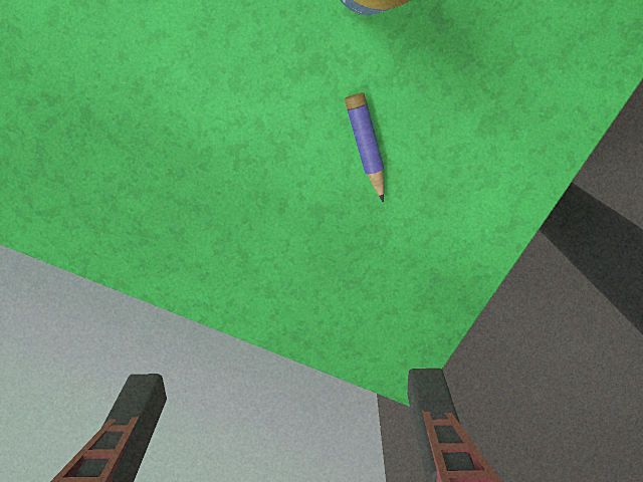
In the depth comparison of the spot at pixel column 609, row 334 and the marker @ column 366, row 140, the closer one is the marker @ column 366, row 140.
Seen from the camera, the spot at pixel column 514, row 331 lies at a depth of 1.523 meters.
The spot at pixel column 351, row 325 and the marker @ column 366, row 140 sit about 0.180 meters from each other.
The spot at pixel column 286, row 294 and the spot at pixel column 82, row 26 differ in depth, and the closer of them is the spot at pixel column 82, row 26.
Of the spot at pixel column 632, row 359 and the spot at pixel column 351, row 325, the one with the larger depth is the spot at pixel column 632, row 359.
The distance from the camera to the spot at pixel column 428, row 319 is 0.468 meters.
